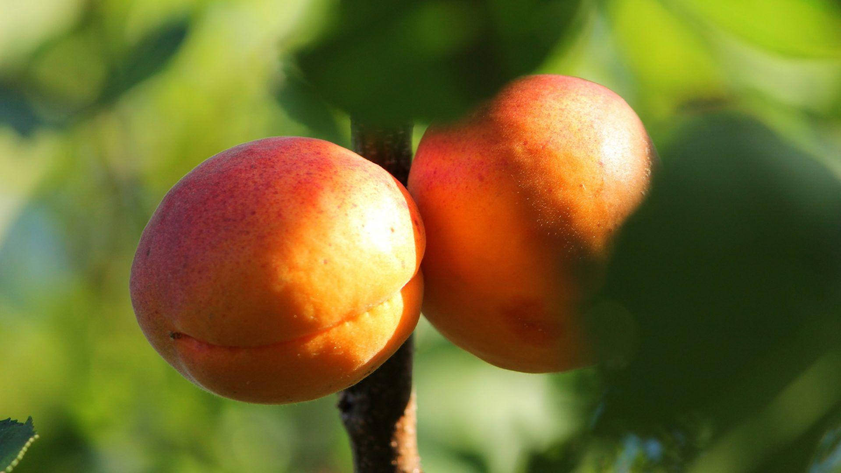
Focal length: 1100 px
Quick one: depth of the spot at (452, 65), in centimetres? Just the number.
11

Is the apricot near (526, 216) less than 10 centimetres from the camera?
No

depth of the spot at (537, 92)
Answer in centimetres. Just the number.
18

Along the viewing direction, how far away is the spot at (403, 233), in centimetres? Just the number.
17

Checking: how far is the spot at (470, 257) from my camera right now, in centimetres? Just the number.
18

